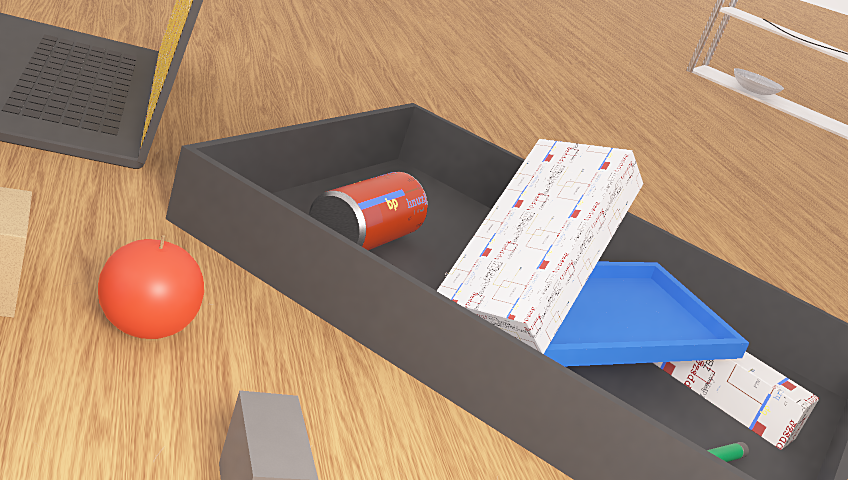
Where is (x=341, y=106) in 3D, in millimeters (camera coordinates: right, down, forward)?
(-114, -185, 1329)

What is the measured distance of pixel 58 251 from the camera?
780 millimetres

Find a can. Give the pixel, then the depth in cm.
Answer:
[373, 209], 89.9 cm

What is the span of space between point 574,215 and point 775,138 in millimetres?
1408

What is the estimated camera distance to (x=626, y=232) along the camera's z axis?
1.07m

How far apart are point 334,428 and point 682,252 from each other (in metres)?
0.51

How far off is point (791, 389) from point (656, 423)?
239mm

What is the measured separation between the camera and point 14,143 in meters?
0.92

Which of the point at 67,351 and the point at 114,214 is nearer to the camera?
the point at 67,351

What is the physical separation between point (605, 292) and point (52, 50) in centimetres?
71.0

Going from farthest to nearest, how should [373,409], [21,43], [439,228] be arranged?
1. [21,43]
2. [439,228]
3. [373,409]

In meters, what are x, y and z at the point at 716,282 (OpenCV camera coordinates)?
(0.316, 0.046, 1.034)

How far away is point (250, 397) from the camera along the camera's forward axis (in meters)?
0.59

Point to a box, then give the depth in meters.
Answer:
[544, 238], 0.788 meters

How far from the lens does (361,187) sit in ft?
3.00

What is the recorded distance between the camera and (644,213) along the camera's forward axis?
1329mm

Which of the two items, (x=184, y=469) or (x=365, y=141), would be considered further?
(x=365, y=141)

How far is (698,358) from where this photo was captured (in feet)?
2.77

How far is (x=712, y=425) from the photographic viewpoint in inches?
33.70
